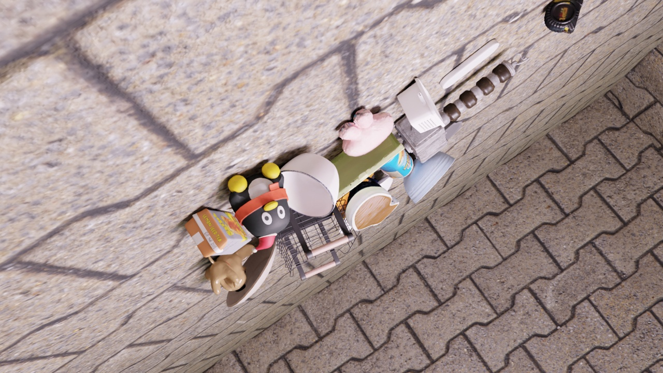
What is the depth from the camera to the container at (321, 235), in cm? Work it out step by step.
Opposite edges: (279, 253), (346, 222)
Real size across the line of sight ≈ 17.1 cm
Apparent size = √((346 − 279)² + (253 − 222)²) = 74 px
Focal length ≈ 480 px
Distance from the camera = focal length × real size / apparent size = 480 × 17.1 / 74 = 110.9 cm
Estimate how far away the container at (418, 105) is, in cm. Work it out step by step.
Opposite edges: (415, 78), (440, 126)
Real size across the line of sight ≈ 10.4 cm
Apparent size = √((440 − 415)² + (126 − 78)²) = 54 px
Distance from the camera = focal length × real size / apparent size = 480 × 10.4 / 54 = 92.4 cm
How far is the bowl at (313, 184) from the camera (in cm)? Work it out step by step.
Opposite edges: (309, 153), (309, 216)
Real size across the line of sight ≈ 11.1 cm
Apparent size = 216 − 153 = 63 px
Distance from the camera = focal length × real size / apparent size = 480 × 11.1 / 63 = 84.6 cm
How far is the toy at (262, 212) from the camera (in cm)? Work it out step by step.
Opposite edges: (239, 174), (267, 248)
Real size across the line of sight ≈ 13.0 cm
Apparent size = √((267 − 239)² + (248 − 174)²) = 79 px
Distance from the camera = focal length × real size / apparent size = 480 × 13.0 / 79 = 79.0 cm
